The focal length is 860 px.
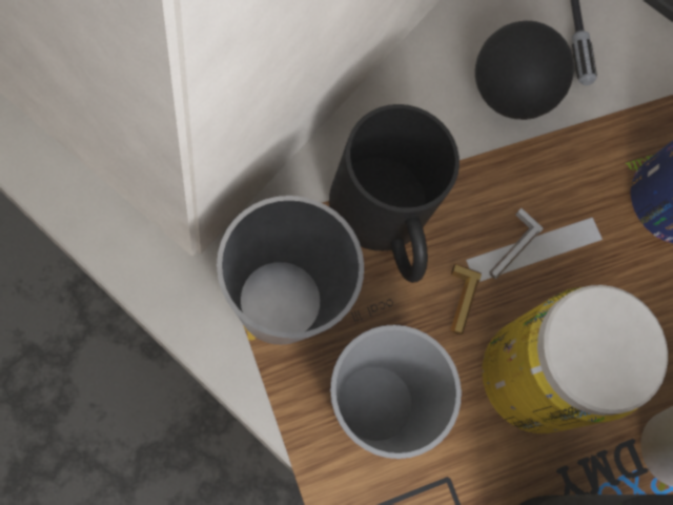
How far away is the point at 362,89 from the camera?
673 mm

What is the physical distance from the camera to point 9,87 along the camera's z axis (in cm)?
59.6

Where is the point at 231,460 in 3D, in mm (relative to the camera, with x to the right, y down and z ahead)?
(-168, 334, 1380)

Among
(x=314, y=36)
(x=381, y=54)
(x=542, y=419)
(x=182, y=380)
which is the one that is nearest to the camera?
(x=314, y=36)

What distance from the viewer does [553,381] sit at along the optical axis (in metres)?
0.505

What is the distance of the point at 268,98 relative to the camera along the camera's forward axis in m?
0.485

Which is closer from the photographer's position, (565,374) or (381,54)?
(565,374)

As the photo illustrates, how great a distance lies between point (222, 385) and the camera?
0.596 meters

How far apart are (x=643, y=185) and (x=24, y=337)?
106.2cm

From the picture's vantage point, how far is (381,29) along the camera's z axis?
0.601 metres

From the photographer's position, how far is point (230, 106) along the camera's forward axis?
0.438 m

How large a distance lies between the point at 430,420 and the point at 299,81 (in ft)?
0.764

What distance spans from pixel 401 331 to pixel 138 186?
195 millimetres

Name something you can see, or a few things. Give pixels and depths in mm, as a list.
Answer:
- hex key (465,296): 627 mm
- ball (524,69): 618 mm
- cup (395,391): 606 mm

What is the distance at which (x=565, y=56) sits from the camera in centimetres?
62.6

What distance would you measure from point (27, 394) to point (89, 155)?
0.892 metres

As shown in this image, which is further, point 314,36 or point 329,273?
point 329,273

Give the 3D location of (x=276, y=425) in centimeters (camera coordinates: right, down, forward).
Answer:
(-4.2, 12.0, 59.4)
